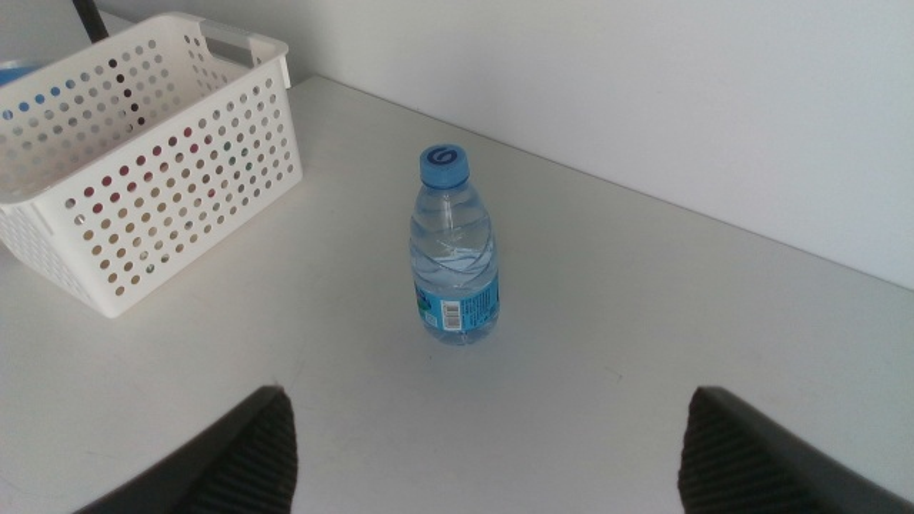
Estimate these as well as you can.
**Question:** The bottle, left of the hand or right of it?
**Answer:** Left

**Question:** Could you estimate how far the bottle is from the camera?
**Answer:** 43.9 centimeters

